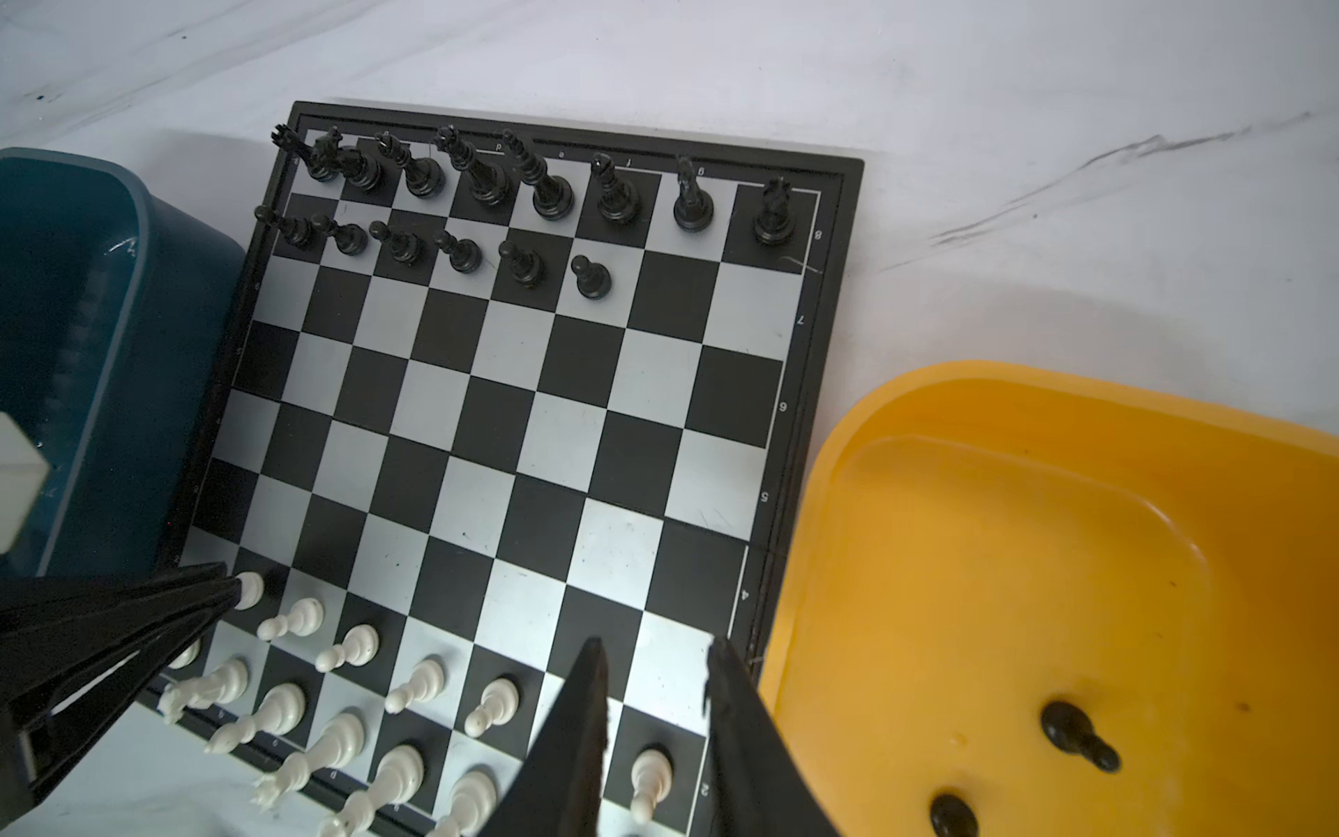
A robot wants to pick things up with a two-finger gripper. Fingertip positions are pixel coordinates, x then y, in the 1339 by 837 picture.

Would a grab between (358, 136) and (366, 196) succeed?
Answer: Yes

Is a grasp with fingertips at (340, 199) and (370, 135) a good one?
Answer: Yes

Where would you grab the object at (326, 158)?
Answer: [[347, 197], [375, 142]]

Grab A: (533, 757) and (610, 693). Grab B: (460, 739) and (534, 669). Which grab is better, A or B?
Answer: B

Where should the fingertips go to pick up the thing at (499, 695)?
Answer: [[490, 757], [506, 651]]

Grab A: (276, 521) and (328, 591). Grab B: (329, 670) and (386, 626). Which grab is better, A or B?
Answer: B

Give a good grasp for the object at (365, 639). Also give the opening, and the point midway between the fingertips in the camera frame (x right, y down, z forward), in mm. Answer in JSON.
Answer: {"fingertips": [[349, 604], [368, 686]], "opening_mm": 35, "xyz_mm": [-134, 107, 215]}

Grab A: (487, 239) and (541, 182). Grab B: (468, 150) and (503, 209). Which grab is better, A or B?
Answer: B

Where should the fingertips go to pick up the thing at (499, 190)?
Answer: [[459, 207], [510, 149]]

